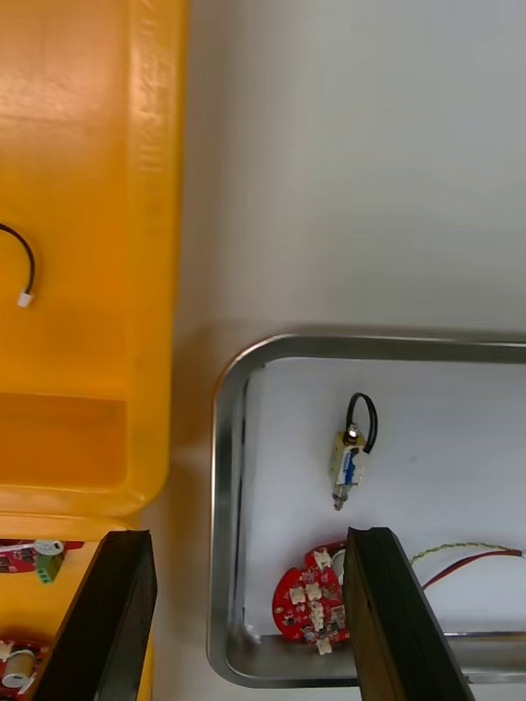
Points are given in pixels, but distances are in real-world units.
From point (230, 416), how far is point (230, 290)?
63 mm

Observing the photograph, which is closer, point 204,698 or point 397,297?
point 397,297

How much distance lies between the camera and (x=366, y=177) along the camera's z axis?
0.203m

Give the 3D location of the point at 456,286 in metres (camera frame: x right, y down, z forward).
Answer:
(0.107, -0.028, 0.225)

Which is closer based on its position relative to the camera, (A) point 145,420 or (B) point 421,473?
(A) point 145,420

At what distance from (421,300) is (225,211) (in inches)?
4.40

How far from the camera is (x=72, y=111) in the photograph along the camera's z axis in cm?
18.5

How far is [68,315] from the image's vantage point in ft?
0.712

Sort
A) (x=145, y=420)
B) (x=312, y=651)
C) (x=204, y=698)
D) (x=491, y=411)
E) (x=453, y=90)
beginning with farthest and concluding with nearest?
(x=204, y=698)
(x=312, y=651)
(x=491, y=411)
(x=453, y=90)
(x=145, y=420)

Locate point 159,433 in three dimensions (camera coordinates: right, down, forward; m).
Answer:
(-0.037, 0.037, 0.169)

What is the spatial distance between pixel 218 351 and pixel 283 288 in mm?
47

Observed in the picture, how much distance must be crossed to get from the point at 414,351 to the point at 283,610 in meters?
0.194

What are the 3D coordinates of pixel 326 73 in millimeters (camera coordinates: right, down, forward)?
(32, -117, 187)

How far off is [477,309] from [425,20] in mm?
138

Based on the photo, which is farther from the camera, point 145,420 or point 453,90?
point 453,90

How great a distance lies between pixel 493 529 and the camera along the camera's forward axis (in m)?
0.283

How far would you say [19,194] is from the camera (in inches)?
7.69

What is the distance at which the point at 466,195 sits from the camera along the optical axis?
0.686ft

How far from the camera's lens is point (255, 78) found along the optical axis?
0.610 feet

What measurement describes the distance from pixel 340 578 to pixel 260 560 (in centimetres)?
5.1

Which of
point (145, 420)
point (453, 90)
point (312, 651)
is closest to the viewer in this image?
point (145, 420)

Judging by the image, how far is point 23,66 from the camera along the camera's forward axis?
0.178 metres

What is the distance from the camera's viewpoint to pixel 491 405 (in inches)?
9.80
